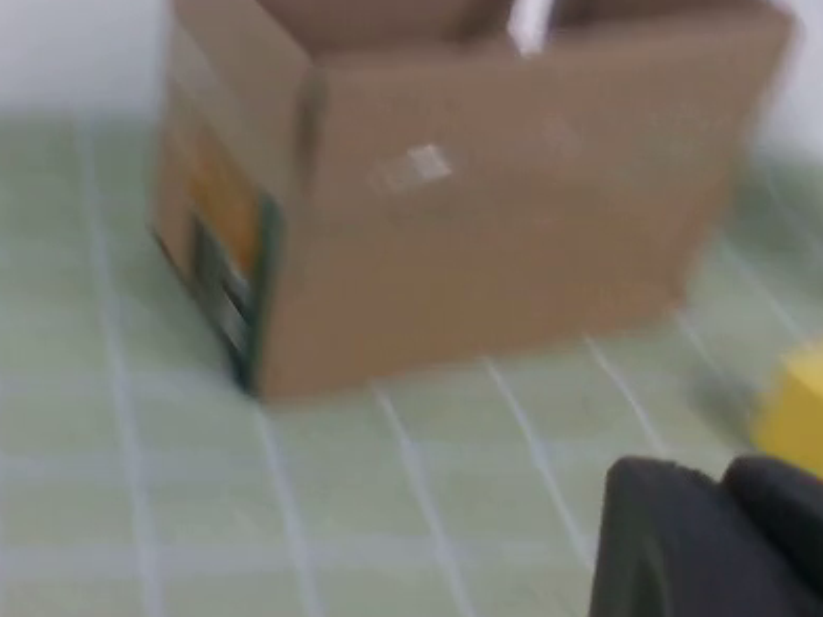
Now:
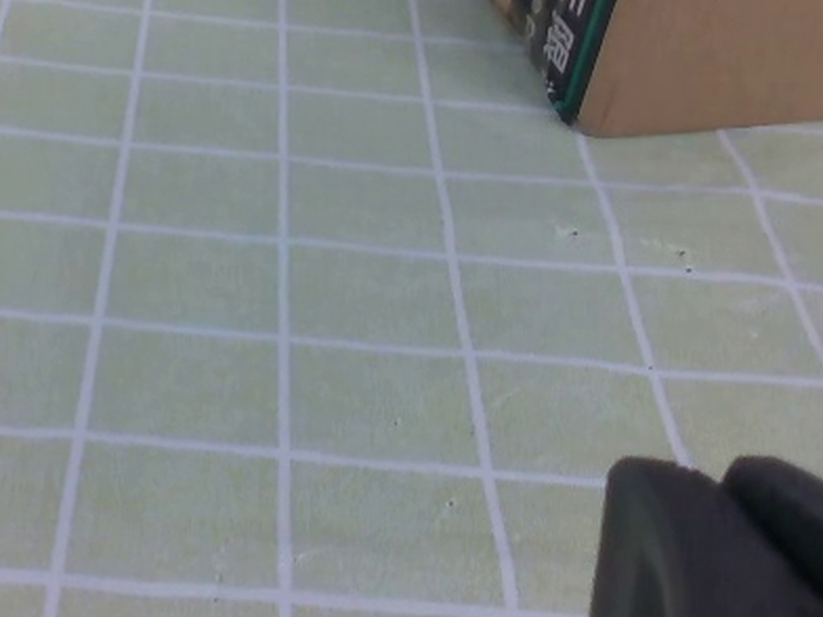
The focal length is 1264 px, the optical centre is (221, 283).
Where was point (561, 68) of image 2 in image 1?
[238, 348]
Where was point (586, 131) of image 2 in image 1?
[262, 401]
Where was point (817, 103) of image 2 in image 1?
[458, 356]
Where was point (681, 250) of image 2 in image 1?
[348, 524]
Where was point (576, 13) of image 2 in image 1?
[242, 301]
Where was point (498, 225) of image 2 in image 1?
[187, 517]
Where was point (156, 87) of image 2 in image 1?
out of view
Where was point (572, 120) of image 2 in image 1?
[250, 393]
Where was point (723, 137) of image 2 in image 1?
[382, 395]
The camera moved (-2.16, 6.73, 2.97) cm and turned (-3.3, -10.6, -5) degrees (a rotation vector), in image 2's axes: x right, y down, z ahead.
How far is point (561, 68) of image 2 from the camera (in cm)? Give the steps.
In image 1: (238, 348)
Lens distortion: small
Corrected for the turn = (238, 348) rotated by (3.3, 10.6, 5) degrees = (472, 287)
Shift in y = 287 − 68 = 219 px
Pixels from centre = 287 − 283 = 4 px
Depth = (focal length × move down − pixels from centre × move ahead) / shift = (1264 × 6.73 − 4 × 2.97) / 219 = (8506.72 − 11.88) / 219 = 8494.84 / 219 = 38.8 cm
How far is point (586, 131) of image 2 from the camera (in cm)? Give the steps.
In image 1: (262, 401)
Lens distortion: small
Corrected for the turn = (262, 401) rotated by (3.3, 10.6, 5) degrees = (492, 343)
Shift in y = 343 − 131 = 212 px
Pixels from centre = 343 − 283 = 60 px
Depth = (focal length × move down − pixels from centre × move ahead) / shift = (1264 × 6.73 − 60 × 2.97) / 212 = (8506.72 − 178.2) / 212 = 8328.52 / 212 = 39.3 cm
